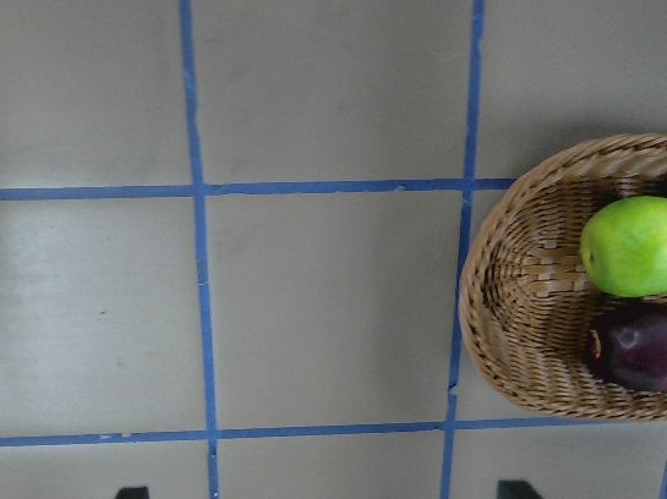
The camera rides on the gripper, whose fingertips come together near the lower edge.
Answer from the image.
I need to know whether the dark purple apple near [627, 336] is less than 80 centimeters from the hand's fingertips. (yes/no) yes
